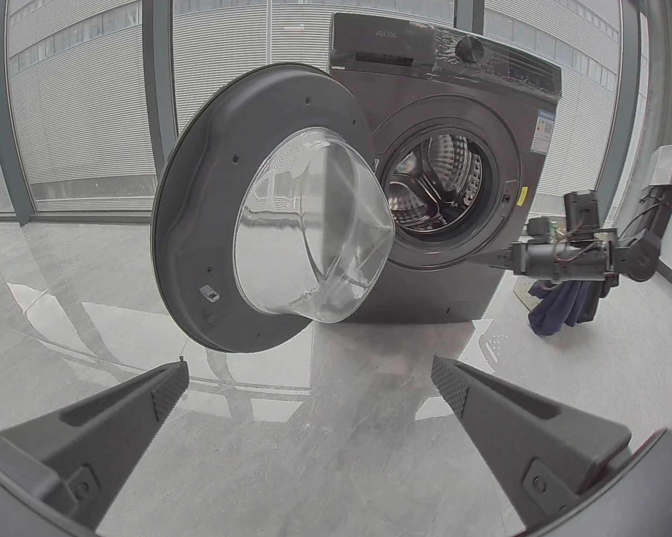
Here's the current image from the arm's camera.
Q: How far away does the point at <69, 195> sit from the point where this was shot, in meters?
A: 1.143 meters.
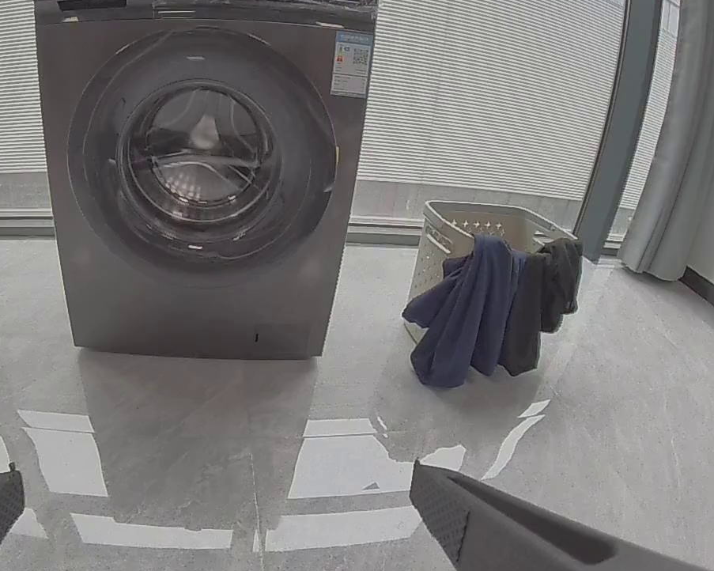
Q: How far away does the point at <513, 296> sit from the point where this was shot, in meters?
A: 0.974 meters.
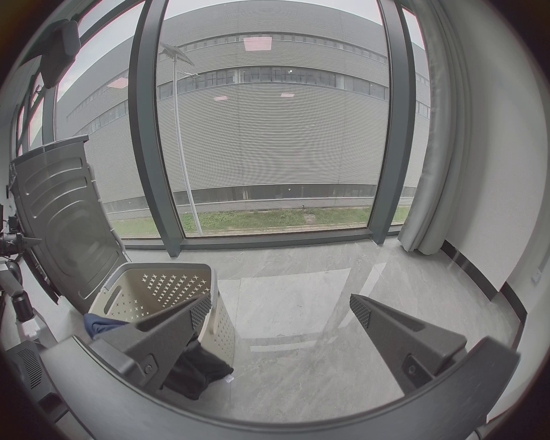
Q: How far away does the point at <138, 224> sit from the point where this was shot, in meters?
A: 0.932 meters.
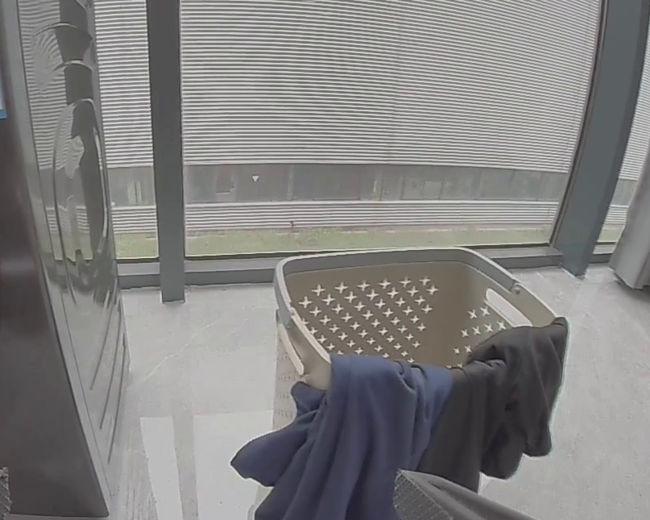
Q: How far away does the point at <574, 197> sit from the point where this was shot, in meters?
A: 1.586 meters.
